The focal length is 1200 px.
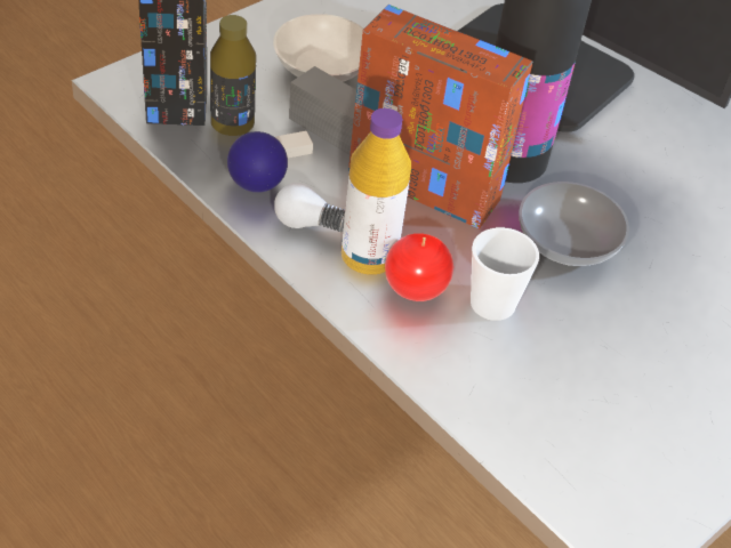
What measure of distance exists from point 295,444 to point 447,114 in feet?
3.739

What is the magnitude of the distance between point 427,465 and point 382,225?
43.91 inches

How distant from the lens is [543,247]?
126.2 centimetres

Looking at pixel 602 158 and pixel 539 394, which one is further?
pixel 602 158

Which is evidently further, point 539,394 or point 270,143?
point 270,143

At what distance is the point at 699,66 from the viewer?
1361mm

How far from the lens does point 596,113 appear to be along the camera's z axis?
1471 millimetres

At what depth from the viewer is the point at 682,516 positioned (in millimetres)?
1090

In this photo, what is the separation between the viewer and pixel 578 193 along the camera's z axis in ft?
4.393

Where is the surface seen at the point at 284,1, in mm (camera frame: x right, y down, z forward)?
(-106, -359, 1579)

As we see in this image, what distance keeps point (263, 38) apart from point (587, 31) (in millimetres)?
405

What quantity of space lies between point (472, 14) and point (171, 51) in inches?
18.26

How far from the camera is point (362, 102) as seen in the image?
1.286 m

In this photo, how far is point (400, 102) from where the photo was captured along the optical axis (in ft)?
4.132

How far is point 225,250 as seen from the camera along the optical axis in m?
2.569

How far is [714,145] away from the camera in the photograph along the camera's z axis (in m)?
1.454

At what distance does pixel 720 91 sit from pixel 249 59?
53.3 centimetres

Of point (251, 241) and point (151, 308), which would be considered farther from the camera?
point (151, 308)

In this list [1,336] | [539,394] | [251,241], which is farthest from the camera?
[1,336]

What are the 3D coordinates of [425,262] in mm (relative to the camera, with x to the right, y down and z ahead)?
(60, -12, 1195)

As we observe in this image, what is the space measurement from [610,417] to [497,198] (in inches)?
11.73

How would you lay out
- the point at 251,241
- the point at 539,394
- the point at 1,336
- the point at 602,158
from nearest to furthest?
the point at 539,394 → the point at 251,241 → the point at 602,158 → the point at 1,336

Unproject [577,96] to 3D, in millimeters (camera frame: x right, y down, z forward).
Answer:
(262, -220, 1480)
